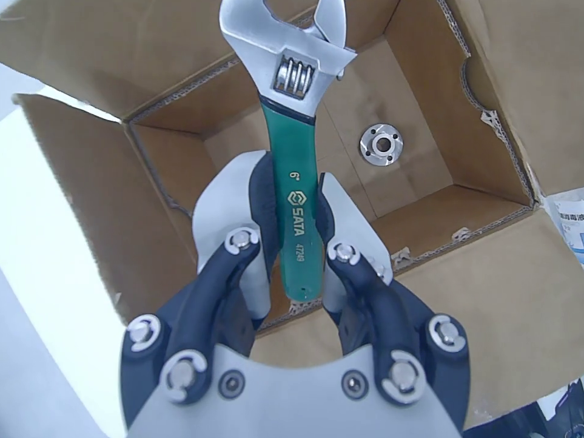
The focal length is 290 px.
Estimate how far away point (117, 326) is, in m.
0.468
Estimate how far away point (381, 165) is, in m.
0.403
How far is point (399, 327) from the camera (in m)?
0.069
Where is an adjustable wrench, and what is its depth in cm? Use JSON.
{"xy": [283, 57], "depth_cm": 10.0}
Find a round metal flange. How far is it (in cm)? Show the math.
Position in the image: (382, 145)
Opposite edges: (359, 144), (402, 144)
Apparent size = 402 - 359 = 43 px
Actual size ≈ 5.8 cm
Distance = focal length · actual size / apparent size = 290 · 5.8 / 43 = 39.1 cm
